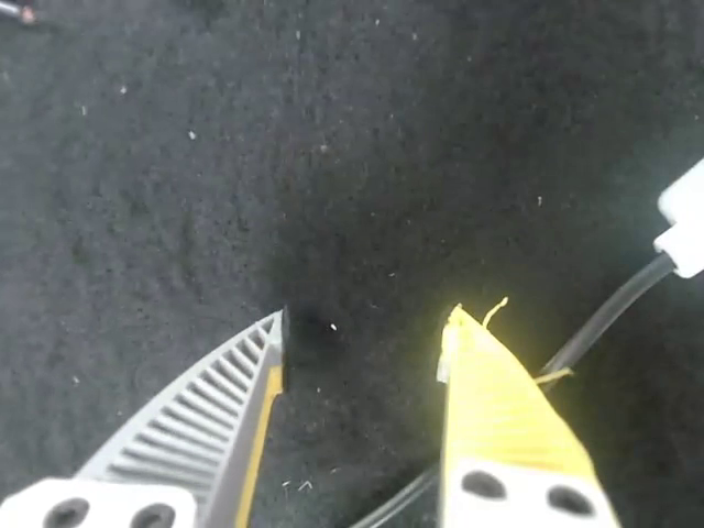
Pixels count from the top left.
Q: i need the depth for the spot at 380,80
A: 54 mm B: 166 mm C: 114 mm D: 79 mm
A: C
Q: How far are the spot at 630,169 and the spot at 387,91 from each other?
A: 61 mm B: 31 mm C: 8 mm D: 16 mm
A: A
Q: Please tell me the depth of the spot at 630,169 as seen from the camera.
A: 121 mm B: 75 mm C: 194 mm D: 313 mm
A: A
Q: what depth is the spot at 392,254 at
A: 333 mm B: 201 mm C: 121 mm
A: C
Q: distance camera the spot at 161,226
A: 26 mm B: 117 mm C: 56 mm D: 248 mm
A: B
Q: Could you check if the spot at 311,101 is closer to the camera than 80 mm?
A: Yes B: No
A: B
